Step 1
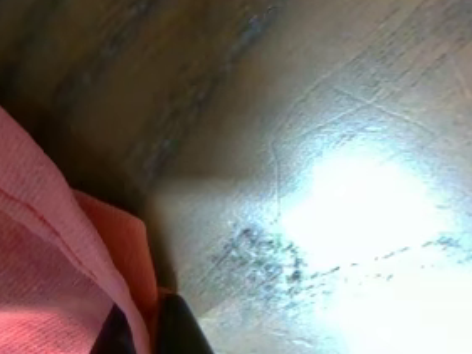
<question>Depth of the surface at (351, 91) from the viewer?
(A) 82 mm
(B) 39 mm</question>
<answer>(A) 82 mm</answer>
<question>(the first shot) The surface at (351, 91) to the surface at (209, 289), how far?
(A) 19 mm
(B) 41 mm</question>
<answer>(B) 41 mm</answer>
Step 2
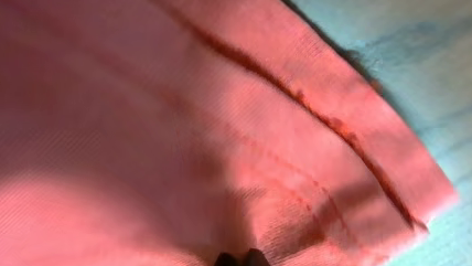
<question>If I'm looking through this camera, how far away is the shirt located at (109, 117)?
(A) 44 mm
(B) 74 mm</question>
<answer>(B) 74 mm</answer>
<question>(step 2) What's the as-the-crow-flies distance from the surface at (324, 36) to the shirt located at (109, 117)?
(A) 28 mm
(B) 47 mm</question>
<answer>(B) 47 mm</answer>
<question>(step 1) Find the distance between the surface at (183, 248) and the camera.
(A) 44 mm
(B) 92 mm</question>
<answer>(B) 92 mm</answer>
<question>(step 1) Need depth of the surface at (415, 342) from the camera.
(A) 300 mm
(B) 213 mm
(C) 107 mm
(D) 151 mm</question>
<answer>(C) 107 mm</answer>
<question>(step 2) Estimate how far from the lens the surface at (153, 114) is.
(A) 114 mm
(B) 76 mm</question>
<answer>(B) 76 mm</answer>
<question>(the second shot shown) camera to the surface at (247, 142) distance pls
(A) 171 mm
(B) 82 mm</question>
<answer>(B) 82 mm</answer>
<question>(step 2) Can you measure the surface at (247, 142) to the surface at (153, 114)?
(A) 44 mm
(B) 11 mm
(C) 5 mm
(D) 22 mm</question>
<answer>(D) 22 mm</answer>
